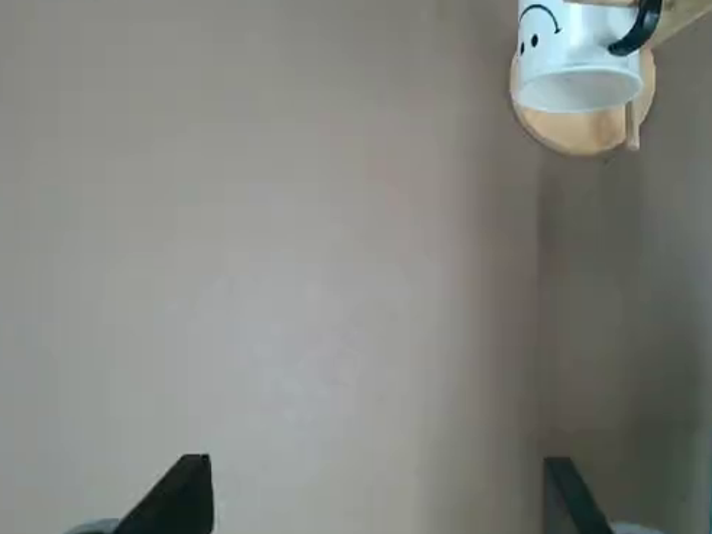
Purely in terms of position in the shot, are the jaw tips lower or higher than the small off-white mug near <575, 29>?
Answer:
lower
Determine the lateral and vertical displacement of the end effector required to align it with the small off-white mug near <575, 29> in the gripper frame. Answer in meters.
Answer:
0.114m to the right; 0.191m up
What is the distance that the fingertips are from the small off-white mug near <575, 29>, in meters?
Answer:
0.332m
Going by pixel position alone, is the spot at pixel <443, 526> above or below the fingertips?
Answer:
below
